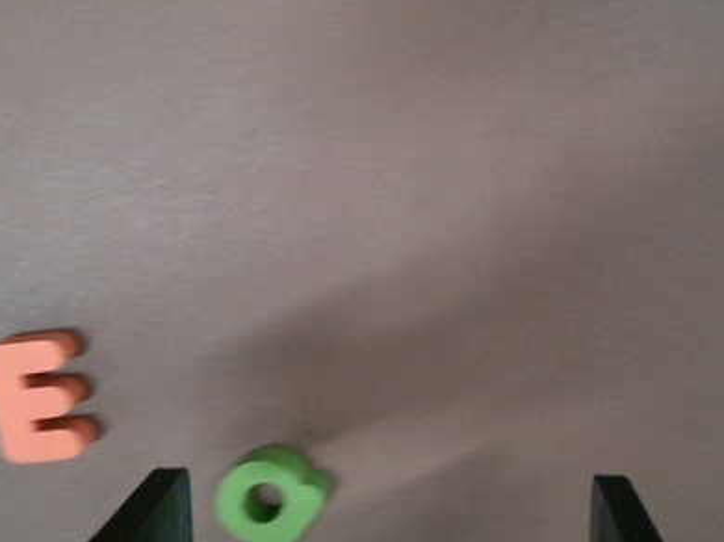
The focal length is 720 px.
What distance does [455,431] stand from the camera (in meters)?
0.187

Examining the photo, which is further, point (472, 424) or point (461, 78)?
point (472, 424)

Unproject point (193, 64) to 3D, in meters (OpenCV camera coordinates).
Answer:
(-0.039, -0.048, 0.171)

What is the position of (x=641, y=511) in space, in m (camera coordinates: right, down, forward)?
(0.052, 0.045, 0.131)

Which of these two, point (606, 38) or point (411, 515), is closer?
point (606, 38)

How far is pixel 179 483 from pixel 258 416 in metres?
0.040

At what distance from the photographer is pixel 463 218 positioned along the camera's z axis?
6.84 inches

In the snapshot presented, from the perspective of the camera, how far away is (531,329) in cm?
17.9

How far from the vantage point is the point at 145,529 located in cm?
13.5

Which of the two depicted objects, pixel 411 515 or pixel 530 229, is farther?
pixel 411 515

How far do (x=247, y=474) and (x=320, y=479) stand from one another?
18mm

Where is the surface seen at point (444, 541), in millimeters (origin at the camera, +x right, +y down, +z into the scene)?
(23, 72, 195)

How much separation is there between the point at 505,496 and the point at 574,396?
3.3 cm

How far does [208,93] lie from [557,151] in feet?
0.275

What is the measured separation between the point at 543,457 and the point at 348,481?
0.169ft

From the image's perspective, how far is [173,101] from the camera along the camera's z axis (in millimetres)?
173

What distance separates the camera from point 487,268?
0.176 m

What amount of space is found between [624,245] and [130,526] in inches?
4.84

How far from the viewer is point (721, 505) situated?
7.30 inches

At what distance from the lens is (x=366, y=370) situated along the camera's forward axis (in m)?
0.185

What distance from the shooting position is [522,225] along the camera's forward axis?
0.173m
